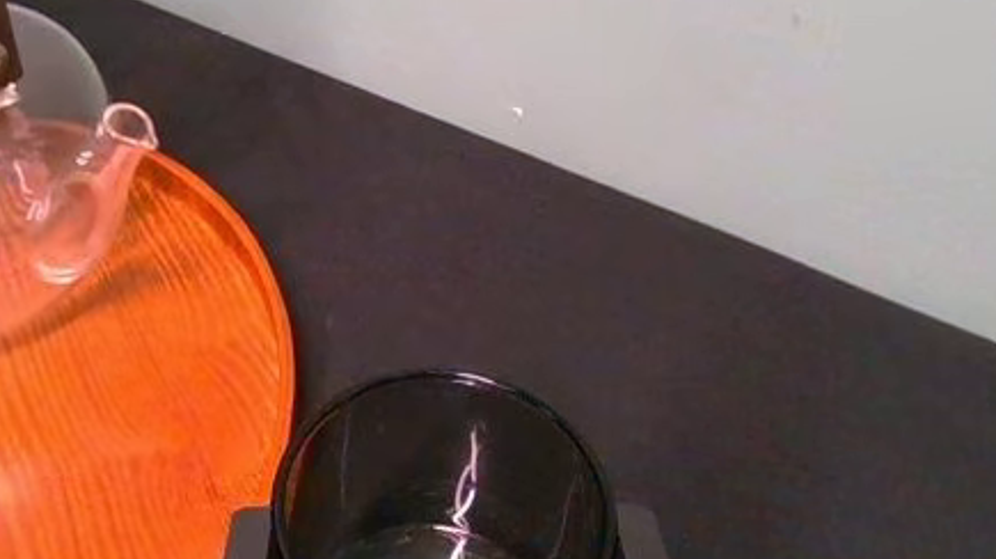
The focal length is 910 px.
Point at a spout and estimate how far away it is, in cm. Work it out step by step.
Position in the image: (88, 202)
Edges: (57, 178), (124, 208)
Span in pixels = sqrt((124 - 57)^2 + (208 - 178)^2) = 73 px
Physical span ≈ 2.1 cm
Depth = focal length * physical span / span in pixels = 910 * 2.1 / 73 = 26.2 cm
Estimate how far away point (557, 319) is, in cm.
31.9
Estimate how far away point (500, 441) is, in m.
0.20
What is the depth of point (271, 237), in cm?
35.1
